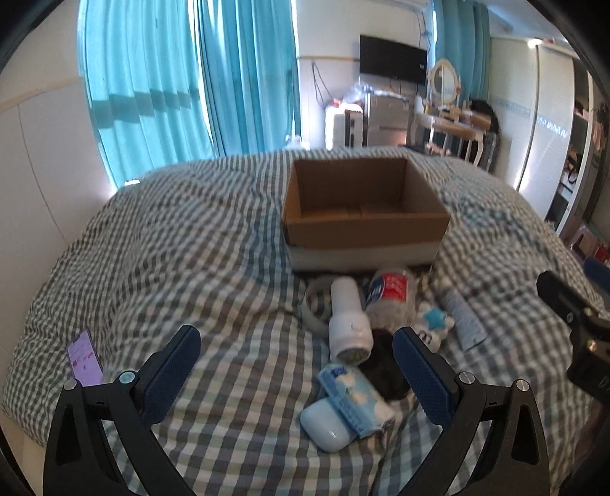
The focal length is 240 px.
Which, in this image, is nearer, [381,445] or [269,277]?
[381,445]

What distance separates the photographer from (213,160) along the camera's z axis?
0.709 m

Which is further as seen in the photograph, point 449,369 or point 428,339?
point 428,339

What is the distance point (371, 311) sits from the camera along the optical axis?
0.245m

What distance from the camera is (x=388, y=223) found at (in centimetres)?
26.0

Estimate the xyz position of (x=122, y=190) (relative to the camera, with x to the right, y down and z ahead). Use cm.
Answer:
(-58.4, -24.0, 60.8)

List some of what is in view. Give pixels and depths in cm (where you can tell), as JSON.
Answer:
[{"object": "small white case", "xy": [324, 424], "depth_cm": 15.5}, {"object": "phone", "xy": [85, 359]}]

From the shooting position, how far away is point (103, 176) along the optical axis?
64.5 centimetres

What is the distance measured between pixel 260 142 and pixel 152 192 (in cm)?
204.6

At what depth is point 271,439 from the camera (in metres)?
0.137

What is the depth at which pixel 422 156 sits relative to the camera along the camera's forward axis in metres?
0.653

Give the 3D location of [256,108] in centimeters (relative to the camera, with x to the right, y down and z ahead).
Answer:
(-39.2, -151.7, 193.6)

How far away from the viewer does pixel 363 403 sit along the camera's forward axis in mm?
161

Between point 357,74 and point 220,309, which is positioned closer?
point 220,309

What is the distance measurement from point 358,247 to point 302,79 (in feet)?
7.286

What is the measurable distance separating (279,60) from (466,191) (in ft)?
7.096

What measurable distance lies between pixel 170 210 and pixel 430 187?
44.7 centimetres

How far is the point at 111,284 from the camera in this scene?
0.343m
